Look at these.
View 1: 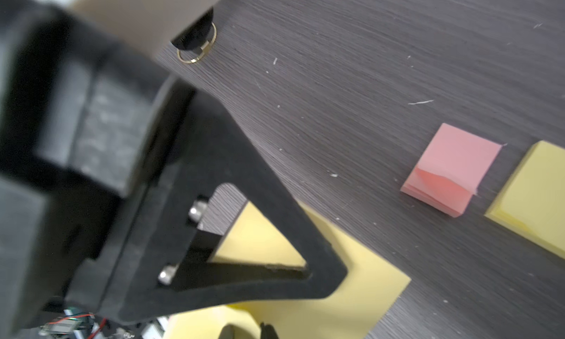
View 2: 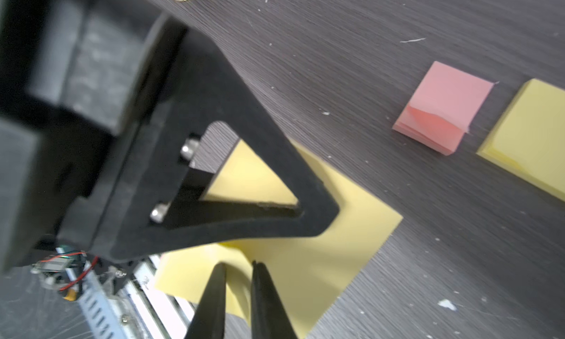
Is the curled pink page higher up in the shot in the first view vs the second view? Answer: no
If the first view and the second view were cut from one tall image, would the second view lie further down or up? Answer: down
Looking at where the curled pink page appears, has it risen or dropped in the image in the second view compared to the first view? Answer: risen
